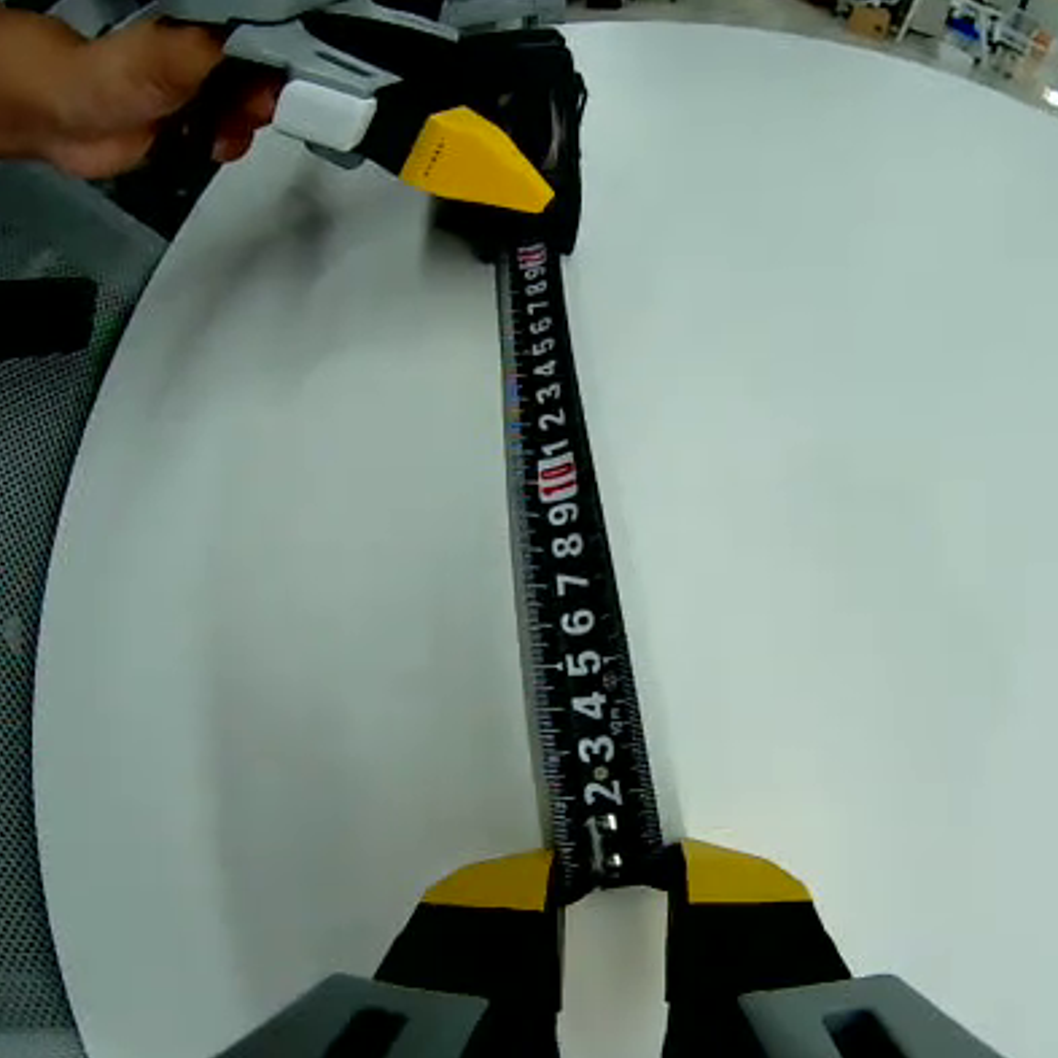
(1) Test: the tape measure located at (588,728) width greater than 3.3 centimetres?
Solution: no
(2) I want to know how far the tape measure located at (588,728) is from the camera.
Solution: 11.5 centimetres
